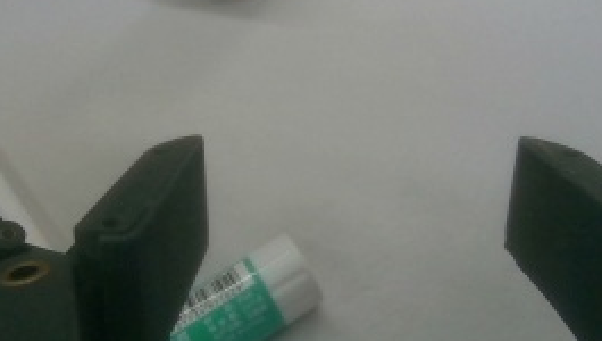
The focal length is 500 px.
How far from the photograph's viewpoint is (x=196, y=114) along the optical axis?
246 millimetres

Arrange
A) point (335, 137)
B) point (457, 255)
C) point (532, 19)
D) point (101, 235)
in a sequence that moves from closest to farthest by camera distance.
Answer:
point (101, 235) < point (457, 255) < point (335, 137) < point (532, 19)

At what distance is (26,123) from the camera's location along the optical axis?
0.266 metres

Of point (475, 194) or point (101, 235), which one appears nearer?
point (101, 235)

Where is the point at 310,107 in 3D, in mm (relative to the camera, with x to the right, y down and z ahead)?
(4, -30, 235)

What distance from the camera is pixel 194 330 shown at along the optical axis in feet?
0.479

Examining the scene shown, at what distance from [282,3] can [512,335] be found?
0.225 meters

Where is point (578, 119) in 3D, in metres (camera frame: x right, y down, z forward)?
(0.115, -0.021, 0.201)

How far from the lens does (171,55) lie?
0.929 feet

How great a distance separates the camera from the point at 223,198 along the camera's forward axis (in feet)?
0.683

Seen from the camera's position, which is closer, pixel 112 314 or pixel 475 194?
pixel 112 314

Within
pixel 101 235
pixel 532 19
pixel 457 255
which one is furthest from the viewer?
pixel 532 19

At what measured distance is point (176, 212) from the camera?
0.081 meters

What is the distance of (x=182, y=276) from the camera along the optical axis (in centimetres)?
8.5

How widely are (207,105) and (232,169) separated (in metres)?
0.048

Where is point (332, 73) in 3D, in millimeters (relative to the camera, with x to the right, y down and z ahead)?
(16, -49, 247)

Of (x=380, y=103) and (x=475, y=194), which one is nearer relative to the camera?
(x=475, y=194)

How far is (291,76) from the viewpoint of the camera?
0.827 feet

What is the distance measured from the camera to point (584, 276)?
7.7 cm

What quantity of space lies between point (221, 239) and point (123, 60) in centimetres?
15.0

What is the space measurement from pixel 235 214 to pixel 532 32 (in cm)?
17.1

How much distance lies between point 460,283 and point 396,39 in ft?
0.457

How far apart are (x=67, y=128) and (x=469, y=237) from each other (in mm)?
203
